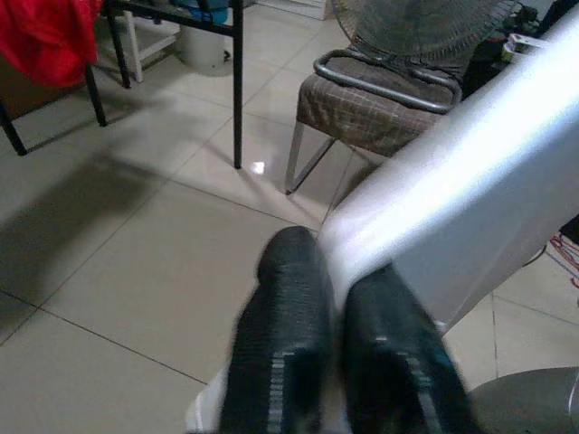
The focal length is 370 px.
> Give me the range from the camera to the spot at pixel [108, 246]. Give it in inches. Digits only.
41.6
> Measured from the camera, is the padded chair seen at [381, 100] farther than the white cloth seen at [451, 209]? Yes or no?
Yes.
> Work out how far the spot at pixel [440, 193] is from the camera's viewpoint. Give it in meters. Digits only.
0.078
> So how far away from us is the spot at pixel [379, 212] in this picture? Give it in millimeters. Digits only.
78
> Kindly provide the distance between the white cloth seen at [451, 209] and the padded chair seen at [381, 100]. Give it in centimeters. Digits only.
99.3
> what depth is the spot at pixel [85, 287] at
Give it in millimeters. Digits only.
960
